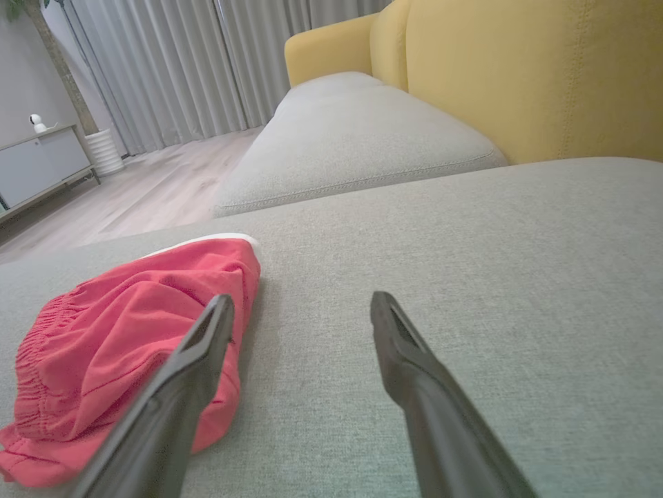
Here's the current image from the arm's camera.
what's the real distance the surface at (353, 111) to the surface at (402, 294)
Answer: Around 85.7 cm.
The surface at (353, 111) or the surface at (654, 349), farther from camera?
Answer: The surface at (353, 111).
Determine whether the surface at (402, 294) is positioned at a distance of less than 53 cm from the camera.
Answer: Yes.
what depth is the surface at (128, 146) at
Answer: Around 368.8 cm.
How far apart are the surface at (146, 94) and the surface at (128, 146) in real space, point to point?
Answer: Around 62.2 cm.
Please give distance of the surface at (654, 349) from the surface at (247, 129).
Answer: Around 380.4 cm.
Estimate depth: the surface at (275, 306).
Answer: Around 24.6 cm.
Tell me the distance from the viewpoint to the surface at (146, 94).
Answer: Around 345.9 cm.
